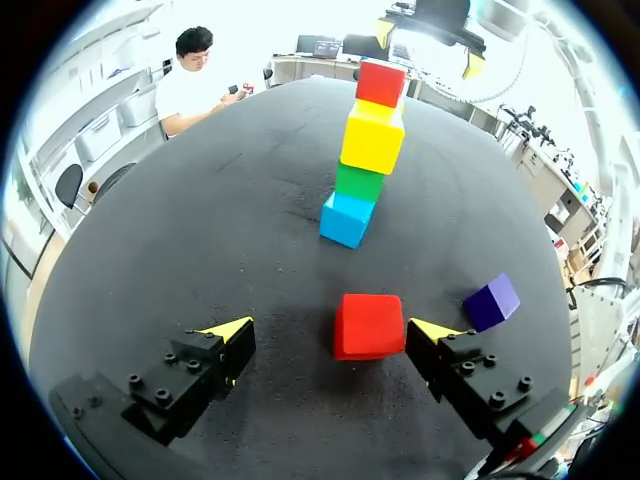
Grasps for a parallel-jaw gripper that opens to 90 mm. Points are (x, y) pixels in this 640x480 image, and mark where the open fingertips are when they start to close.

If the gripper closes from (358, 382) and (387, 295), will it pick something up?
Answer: Yes

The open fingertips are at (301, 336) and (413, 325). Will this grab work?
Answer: Yes

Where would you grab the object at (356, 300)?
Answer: [[316, 331], [403, 331]]

